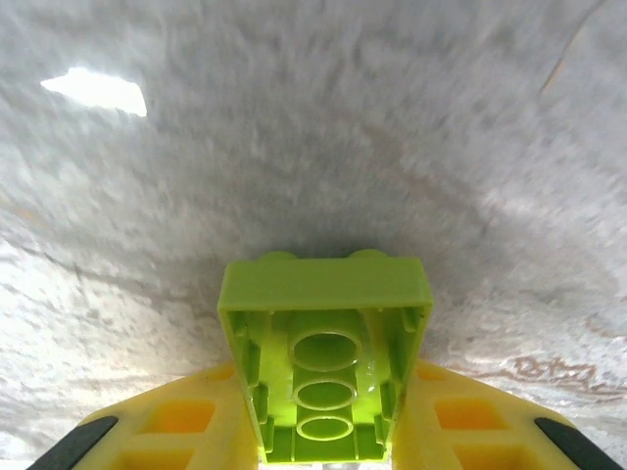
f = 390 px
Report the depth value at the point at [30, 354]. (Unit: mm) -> 85 millimeters
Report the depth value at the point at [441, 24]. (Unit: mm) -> 47 millimeters
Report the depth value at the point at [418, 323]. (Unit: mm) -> 59 millimeters
